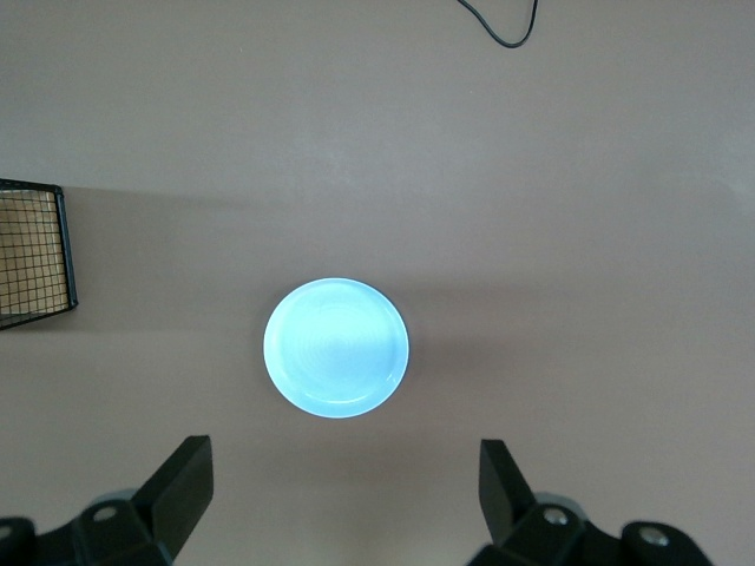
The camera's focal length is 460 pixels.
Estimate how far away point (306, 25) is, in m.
0.556
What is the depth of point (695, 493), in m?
0.633
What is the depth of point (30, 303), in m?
0.530
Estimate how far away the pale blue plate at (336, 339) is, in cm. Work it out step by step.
Real size ≈ 18.7 cm
Edges: (285, 298), (386, 398)
Size in pixels = sqrt((386 - 285)^2 + (398 - 298)^2) = 142 px
Distance from the camera = focal length * real size / size in pixels = 460 * 18.7 / 142 = 60.6 cm
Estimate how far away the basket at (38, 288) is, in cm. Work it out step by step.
Real size ≈ 15.9 cm
Edges: (38, 184), (38, 318)
Size in pixels = 318 - 184 = 134 px
Distance from the camera = focal length * real size / size in pixels = 460 * 15.9 / 134 = 54.6 cm
